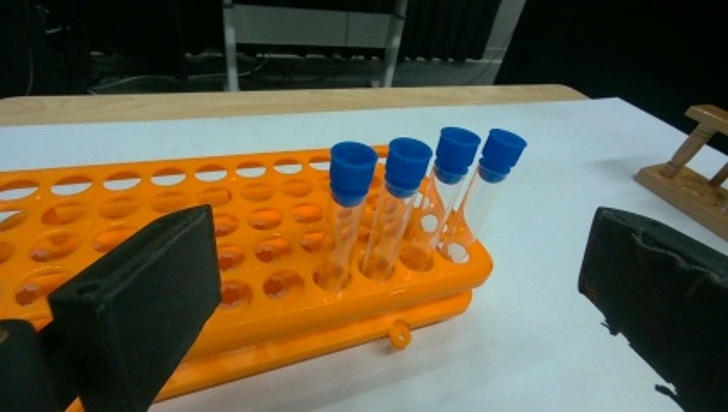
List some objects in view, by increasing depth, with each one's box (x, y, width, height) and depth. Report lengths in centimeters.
test tube with blue cap: [314, 141, 64, 151]; 13.3 cm
test tube with blue cap: [361, 137, 72, 143]; 13.3 cm
test tube with blue cap: [400, 127, 81, 144]; 14.4 cm
test tube with blue cap: [440, 129, 87, 134]; 15.4 cm
orange test tube rack: [0, 149, 493, 251]; 20.2 cm
wooden rack: [635, 105, 93, 135]; 35.9 cm

